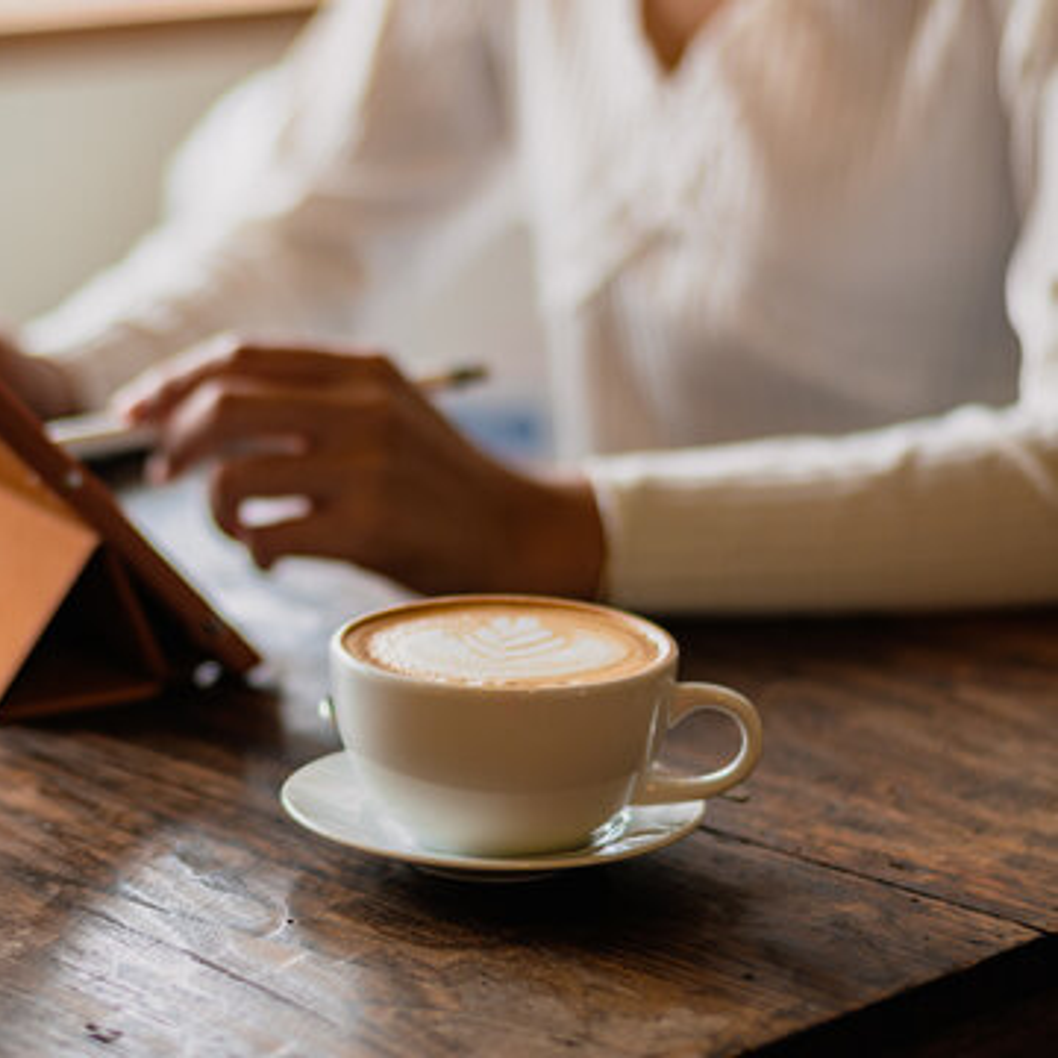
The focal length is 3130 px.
Pixel column 66, row 571 from the white ceramic coffee cup at column 524, row 745, distance? Measure in cm. Just the number.
22.2
How far is the white saucer at column 386, row 839 to pixel column 627, row 750? Measure in cm. Just the number.
7.7
What's the distance from my viewpoint to the white saucer at column 386, row 839? Measure in cm. Just the number.
91.8
Could you check if pixel column 66, row 571 is closer to the camera than 80 cm? Write 1 for yes and 0 for no.
0
How far from pixel column 421, row 533 is pixel column 204, row 847? Measure in cm. Just the number.
26.3
What is the depth value of the white ceramic coffee cup at column 524, row 745? Measure in cm. Just the number.
88.3
Tell me the distance from the viewpoint to pixel column 421, row 533. Measure in cm. Just the number.
117.9
